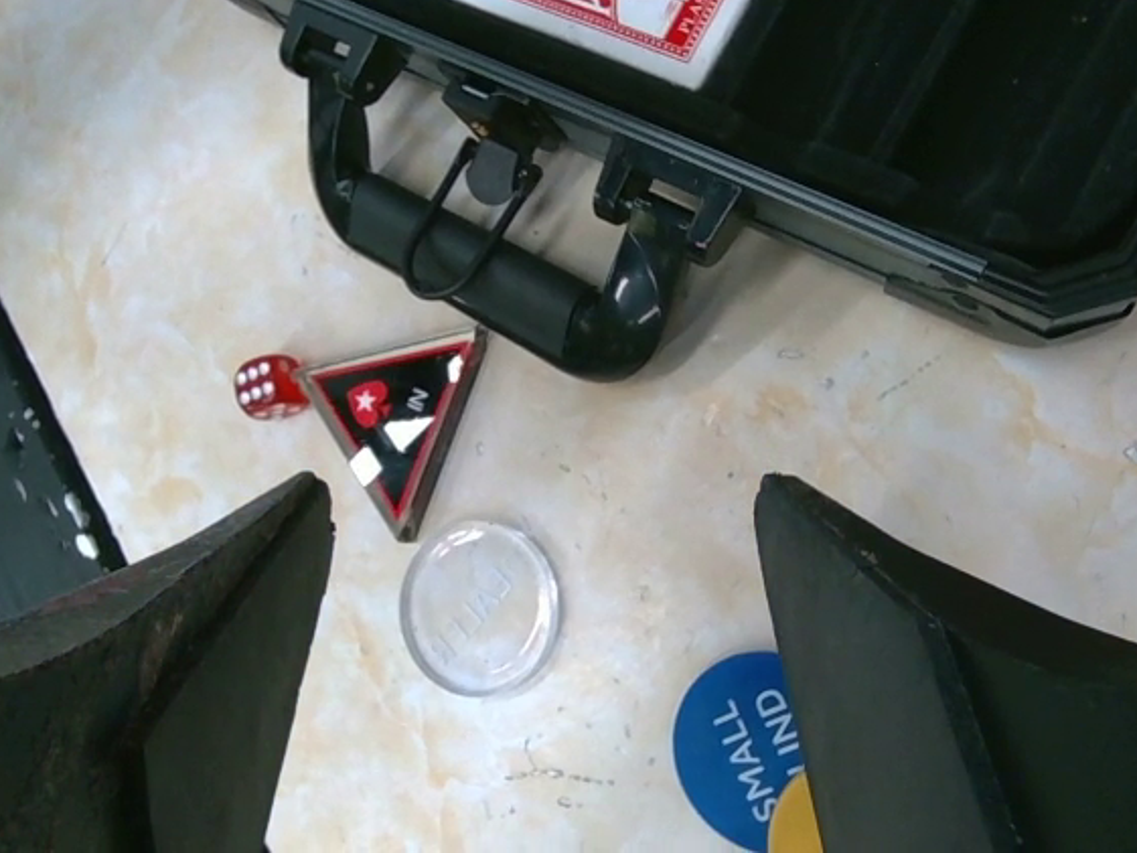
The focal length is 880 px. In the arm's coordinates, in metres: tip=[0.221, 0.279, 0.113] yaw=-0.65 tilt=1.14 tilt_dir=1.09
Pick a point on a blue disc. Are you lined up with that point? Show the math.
Blue disc: at (734, 730)
Spot straight below the gripper: (685, 530)
Gap right in the image ≈ 0.012 m
Gap up in the image ≈ -0.050 m
Image right, in the arm's axes = (cos(yaw), sin(yaw)) = (cos(-0.65), sin(-0.65)) = (0.796, -0.605)
Image up, in the arm's axes = (-sin(yaw), cos(yaw)) = (0.605, 0.796)
Move = gap right · image right + gap up · image up = 0.012 · (0.796, -0.605) + (-0.050) · (0.605, 0.796) = (-0.021, -0.047) m
New position = tip + move = (0.221, 0.279) + (-0.021, -0.047) = (0.200, 0.232) m
Length of the move = √((-0.021)² + (-0.047)²) = 0.051 m
Lined up (within 0.02 m)? 0.051 ≥ 0.02, so no
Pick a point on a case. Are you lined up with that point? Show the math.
Case: at (961, 112)
Spot straight below the gripper: (685, 530)
Gap right in the image ≈ 0.079 m
Gap up in the image ≈ 0.101 m
Image right, in the arm's axes = (cos(yaw), sin(yaw)) = (cos(-0.65), sin(-0.65)) = (0.796, -0.605)
Image up, in the arm's axes = (-sin(yaw), cos(yaw)) = (0.605, 0.796)
Move = gap right · image right + gap up · image up = 0.079 · (0.796, -0.605) + 0.101 · (0.605, 0.796) = (0.124, 0.033) m
New position = tip + move = (0.221, 0.279) + (0.124, 0.033) = (0.345, 0.312) m
Length of the move = √(0.124² + 0.033²) = 0.128 m
Lined up (within 0.02 m)? 0.128 ≥ 0.02, so no
